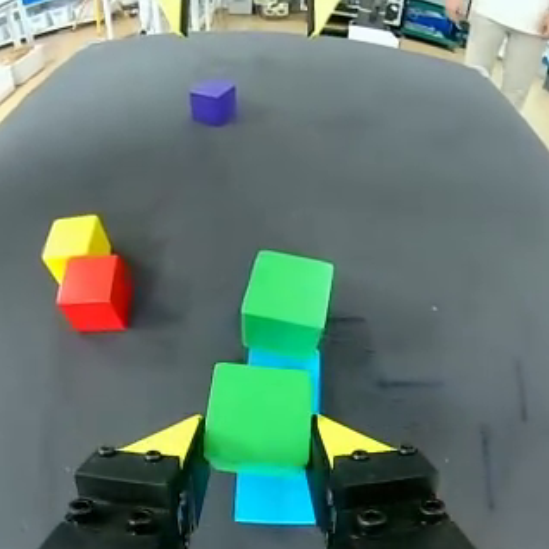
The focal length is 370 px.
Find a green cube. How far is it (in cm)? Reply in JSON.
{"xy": [283, 313], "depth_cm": 12.8}
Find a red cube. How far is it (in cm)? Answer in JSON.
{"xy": [95, 287], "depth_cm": 16.5}
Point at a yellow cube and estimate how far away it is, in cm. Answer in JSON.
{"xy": [76, 235], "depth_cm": 18.3}
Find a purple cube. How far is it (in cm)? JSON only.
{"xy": [211, 97], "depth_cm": 27.8}
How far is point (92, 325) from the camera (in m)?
0.178
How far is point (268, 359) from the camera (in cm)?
14.9
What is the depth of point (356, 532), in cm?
6.0
